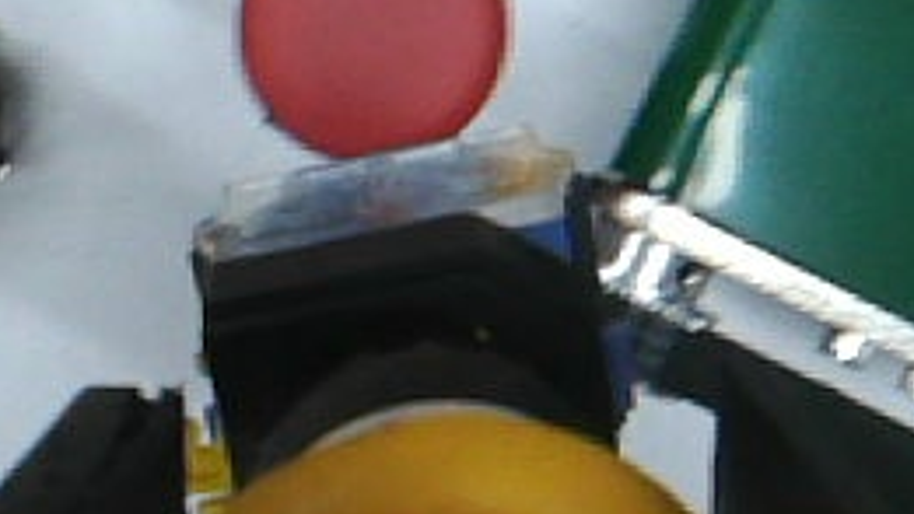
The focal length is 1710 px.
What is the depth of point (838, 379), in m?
0.287
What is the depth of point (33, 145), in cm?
31.2
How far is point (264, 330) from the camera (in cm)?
14.5
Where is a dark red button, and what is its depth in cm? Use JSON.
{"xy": [376, 26], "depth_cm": 24.0}
